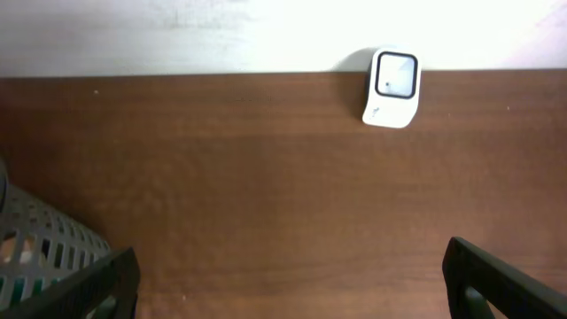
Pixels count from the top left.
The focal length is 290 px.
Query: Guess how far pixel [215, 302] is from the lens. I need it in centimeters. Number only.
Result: 42.9
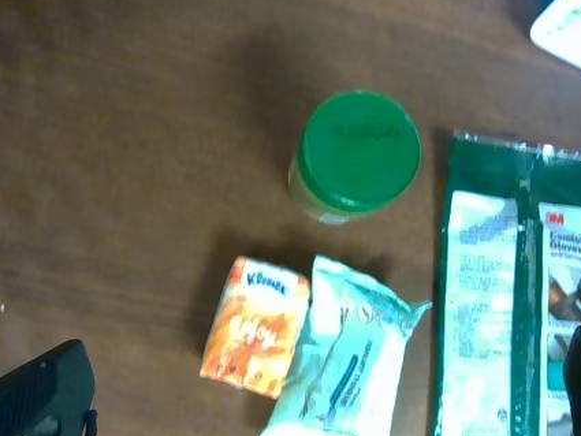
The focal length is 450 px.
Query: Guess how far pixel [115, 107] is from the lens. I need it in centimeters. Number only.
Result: 31.7
